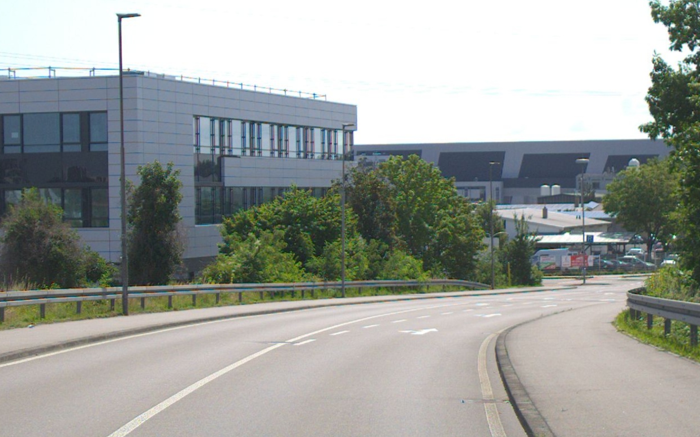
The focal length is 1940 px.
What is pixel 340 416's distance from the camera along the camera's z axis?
1810cm

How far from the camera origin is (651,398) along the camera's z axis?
62.1 feet

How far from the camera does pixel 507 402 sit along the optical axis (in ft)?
65.9

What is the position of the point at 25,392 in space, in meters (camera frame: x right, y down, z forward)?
(-3.47, 1.85, 20.63)

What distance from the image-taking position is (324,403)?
64.7 ft

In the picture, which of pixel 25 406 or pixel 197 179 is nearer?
pixel 25 406

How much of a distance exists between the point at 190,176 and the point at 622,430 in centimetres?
5630

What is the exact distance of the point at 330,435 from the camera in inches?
634

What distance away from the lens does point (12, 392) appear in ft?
67.6

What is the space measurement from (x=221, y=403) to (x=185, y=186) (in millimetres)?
52269

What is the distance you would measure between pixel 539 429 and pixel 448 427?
783 millimetres

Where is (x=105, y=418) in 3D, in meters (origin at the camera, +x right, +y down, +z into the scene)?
(-2.23, 1.80, 17.56)

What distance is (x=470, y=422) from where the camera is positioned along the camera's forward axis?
691 inches

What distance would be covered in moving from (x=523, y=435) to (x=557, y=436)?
3.78 feet

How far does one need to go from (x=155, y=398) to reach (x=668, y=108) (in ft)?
108

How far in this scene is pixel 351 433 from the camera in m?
16.3

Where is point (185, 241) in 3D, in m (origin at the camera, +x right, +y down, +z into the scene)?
(-6.05, 0.83, 71.31)

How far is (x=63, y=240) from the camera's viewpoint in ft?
193

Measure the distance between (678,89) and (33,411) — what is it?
113 feet
